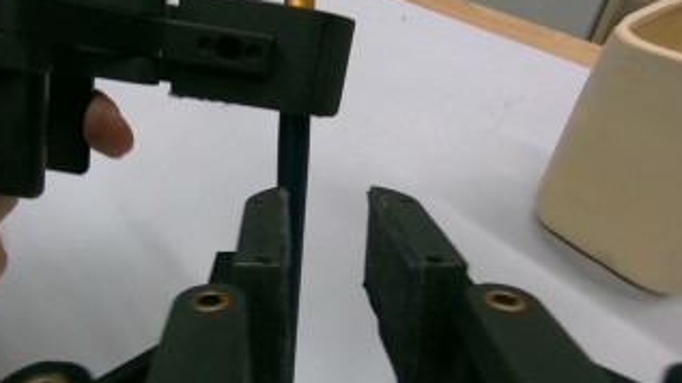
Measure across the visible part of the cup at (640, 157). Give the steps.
True size ≈ 12.1 cm
Edge pixels: (640, 11), (640, 285)
Size in pixels = 285 - 11 = 274 px
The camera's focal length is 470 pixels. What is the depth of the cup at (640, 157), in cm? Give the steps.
Distance from the camera = focal length * true size / size in pixels = 470 * 12.1 / 274 = 20.8 cm
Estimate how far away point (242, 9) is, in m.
0.10
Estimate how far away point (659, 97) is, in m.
0.18
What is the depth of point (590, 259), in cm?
23.6
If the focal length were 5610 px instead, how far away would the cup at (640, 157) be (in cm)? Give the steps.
Distance from the camera = focal length * true size / size in pixels = 5610 * 12.1 / 274 = 247.7 cm
